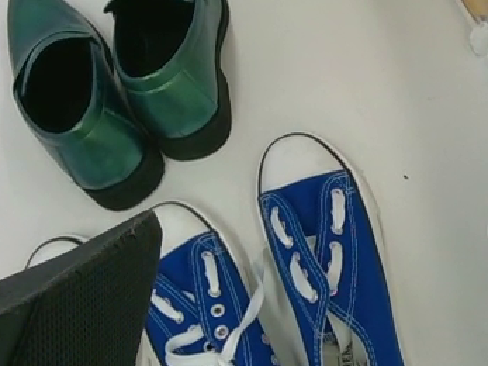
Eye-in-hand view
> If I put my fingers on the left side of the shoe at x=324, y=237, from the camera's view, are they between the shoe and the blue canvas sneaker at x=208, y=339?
Yes.
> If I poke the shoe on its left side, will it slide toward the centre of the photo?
No.
